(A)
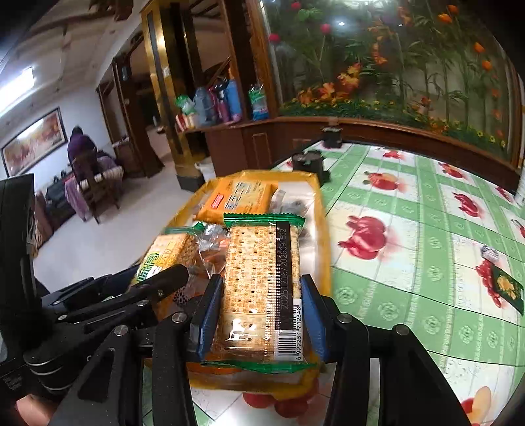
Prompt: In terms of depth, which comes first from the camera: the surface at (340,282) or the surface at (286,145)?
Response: The surface at (340,282)

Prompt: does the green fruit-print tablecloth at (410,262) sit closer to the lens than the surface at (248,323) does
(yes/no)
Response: No

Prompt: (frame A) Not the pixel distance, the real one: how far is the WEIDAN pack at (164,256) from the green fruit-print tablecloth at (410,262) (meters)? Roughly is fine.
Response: Approximately 0.27 m

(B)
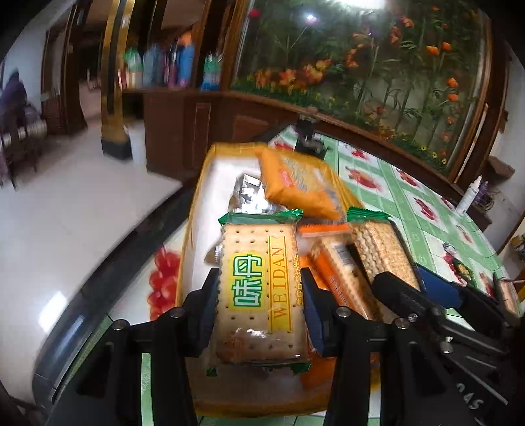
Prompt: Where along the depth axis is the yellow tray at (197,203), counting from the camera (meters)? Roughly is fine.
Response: Approximately 0.18 m

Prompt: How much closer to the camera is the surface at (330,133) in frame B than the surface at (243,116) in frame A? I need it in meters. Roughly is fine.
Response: 0.21 m

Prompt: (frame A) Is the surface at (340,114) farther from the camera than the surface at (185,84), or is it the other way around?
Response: The surface at (185,84)

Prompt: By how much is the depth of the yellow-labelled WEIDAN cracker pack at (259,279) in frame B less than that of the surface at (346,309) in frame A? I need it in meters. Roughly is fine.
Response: 0.06 m

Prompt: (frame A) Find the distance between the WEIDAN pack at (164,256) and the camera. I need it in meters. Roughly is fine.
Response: Approximately 0.16 m

